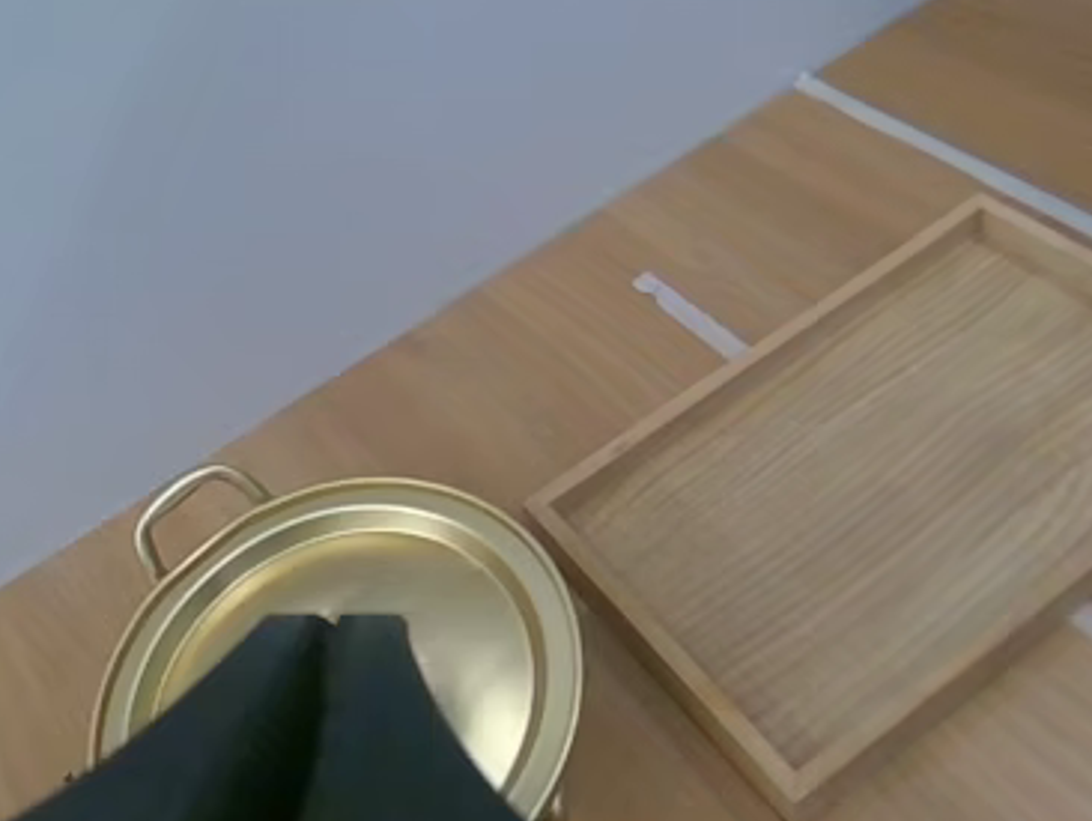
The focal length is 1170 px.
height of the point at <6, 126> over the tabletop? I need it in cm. 20.0
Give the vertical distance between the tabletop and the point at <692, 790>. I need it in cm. 0.0
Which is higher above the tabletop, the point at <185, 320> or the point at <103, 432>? point at <185, 320>
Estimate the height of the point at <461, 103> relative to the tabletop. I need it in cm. 10.3
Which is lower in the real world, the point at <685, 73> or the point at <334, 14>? point at <685, 73>
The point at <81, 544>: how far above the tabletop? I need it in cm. 0.0
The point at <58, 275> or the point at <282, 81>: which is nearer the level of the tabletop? point at <58, 275>
